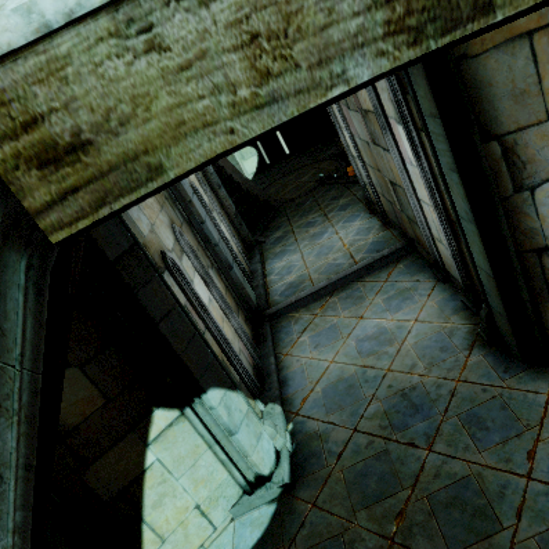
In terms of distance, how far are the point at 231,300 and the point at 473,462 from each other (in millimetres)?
4265

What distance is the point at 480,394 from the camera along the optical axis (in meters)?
4.82

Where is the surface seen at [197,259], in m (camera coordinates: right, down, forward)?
(-1.10, -0.24, 6.48)

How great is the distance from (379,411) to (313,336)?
2.08 meters

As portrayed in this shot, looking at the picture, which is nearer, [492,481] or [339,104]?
[492,481]

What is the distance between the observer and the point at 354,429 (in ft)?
17.3

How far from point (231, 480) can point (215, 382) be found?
122 centimetres

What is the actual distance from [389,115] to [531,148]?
2260 millimetres

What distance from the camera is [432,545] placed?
12.7 ft

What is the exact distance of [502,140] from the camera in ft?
11.7

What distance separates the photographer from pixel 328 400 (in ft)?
19.3

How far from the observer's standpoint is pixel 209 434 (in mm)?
4682

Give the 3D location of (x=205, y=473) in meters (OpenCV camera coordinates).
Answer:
(-0.71, 2.07, 4.86)

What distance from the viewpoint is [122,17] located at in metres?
1.00

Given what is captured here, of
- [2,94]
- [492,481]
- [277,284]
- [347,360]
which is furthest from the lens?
[277,284]

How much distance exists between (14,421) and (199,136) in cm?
112

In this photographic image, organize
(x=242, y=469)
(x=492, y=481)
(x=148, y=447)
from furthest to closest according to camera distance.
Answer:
(x=242, y=469), (x=148, y=447), (x=492, y=481)

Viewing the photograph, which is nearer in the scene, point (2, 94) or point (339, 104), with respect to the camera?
point (2, 94)

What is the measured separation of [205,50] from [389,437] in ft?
15.7

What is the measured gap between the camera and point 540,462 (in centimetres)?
396

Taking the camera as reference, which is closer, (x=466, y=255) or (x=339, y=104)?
(x=466, y=255)

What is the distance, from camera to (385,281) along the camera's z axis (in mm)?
7521

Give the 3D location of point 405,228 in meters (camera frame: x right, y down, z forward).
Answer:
(2.41, -0.85, 7.91)
